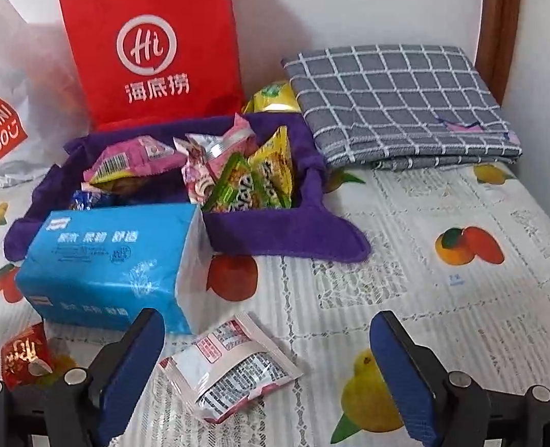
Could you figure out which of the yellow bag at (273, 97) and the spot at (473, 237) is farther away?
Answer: yellow bag at (273, 97)
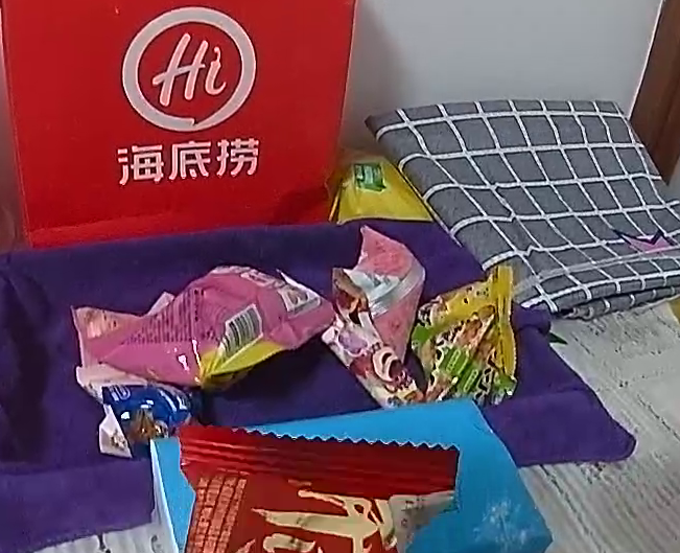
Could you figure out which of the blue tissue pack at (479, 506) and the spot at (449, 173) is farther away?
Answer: spot at (449, 173)
